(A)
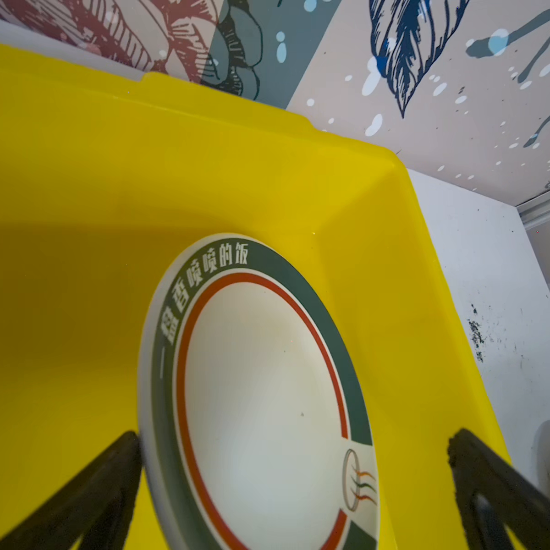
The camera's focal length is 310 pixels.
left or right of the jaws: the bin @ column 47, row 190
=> left
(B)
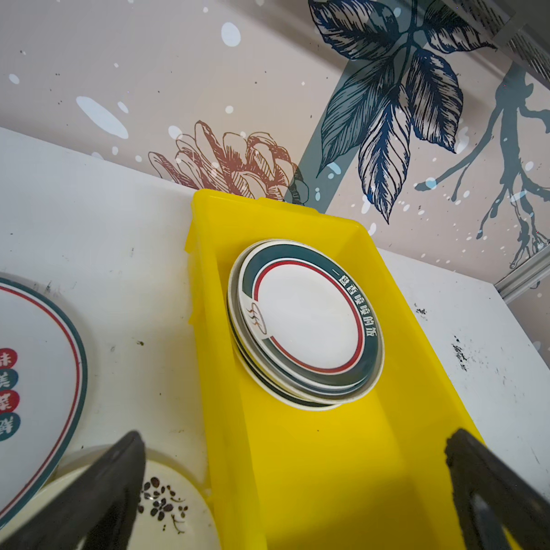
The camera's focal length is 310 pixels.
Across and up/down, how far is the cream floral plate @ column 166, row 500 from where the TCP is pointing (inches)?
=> left by 3.7 and down by 6.4
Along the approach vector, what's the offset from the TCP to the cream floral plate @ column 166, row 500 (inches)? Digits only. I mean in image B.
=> 2.9
